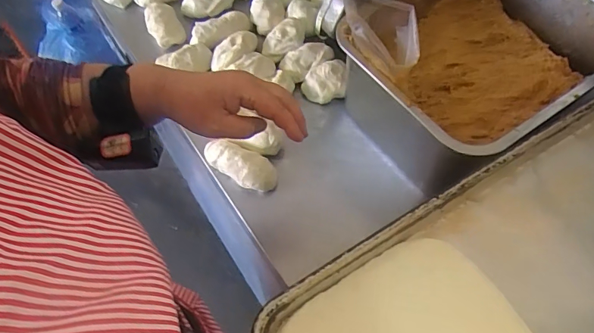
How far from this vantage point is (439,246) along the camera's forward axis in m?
0.373

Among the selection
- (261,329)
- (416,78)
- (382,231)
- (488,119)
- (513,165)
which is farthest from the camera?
(416,78)

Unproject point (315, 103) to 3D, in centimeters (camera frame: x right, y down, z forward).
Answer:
(2.9, -9.9, 66.4)

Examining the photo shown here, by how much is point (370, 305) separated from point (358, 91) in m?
0.320

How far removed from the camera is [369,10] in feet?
1.609

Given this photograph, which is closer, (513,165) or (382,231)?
(382,231)

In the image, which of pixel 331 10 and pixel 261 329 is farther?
pixel 331 10

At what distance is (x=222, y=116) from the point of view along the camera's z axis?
385 millimetres

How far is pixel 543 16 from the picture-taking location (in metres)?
0.642

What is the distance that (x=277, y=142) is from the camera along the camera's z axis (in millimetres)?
600

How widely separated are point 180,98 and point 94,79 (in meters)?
0.082

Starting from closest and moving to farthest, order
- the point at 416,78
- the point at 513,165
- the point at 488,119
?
the point at 513,165, the point at 488,119, the point at 416,78

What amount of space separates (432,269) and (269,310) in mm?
144

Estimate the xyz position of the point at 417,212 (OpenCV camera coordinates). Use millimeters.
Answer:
(103, 39, 363)

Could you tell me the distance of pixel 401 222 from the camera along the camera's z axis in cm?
36.4

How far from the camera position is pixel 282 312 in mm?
336

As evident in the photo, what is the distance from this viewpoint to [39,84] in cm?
37.4

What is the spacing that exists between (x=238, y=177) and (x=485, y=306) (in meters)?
0.342

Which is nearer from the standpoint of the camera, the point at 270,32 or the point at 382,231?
the point at 382,231

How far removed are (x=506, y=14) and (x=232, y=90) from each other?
0.502m

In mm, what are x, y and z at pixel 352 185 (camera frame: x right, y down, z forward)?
(81, 27, 618)

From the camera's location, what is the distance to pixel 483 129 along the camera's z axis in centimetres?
55.7

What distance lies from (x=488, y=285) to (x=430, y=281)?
0.160 feet
